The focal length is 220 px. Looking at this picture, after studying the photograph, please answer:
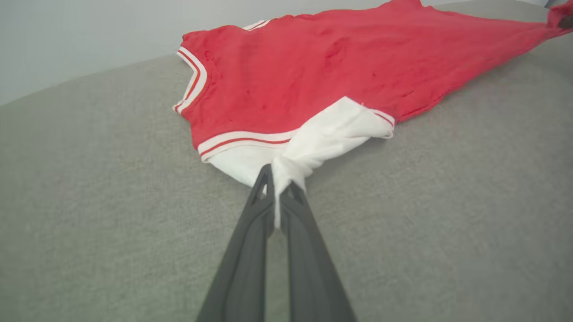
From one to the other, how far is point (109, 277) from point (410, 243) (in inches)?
7.88

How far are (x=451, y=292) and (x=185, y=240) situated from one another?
0.174 meters

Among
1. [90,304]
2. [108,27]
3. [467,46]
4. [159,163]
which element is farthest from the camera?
[108,27]

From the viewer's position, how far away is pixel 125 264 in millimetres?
141

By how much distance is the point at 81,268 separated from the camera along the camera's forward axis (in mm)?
140

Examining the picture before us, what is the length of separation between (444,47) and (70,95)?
1.619 ft

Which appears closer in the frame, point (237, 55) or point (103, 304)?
point (103, 304)

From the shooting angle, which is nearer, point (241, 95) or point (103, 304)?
point (103, 304)

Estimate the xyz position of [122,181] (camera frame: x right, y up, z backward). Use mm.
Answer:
(-138, -23, -180)

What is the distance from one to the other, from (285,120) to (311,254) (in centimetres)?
15.6

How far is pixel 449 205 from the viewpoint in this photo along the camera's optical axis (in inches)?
6.18

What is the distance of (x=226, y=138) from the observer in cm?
18.1

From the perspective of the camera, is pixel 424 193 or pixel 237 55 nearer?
pixel 424 193

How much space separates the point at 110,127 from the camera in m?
0.224

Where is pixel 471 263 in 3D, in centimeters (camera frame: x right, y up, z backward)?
(12.0, -7.1, -13.6)

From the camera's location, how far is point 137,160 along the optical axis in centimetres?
19.3

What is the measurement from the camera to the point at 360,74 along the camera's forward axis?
24.6 cm

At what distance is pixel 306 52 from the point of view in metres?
0.270

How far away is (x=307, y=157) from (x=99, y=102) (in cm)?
27.8

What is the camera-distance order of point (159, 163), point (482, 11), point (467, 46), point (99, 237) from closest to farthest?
1. point (99, 237)
2. point (159, 163)
3. point (467, 46)
4. point (482, 11)

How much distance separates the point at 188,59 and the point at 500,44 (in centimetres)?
39.1

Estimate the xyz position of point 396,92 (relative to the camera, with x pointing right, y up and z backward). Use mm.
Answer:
(114, 64, -223)

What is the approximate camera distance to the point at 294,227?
71mm
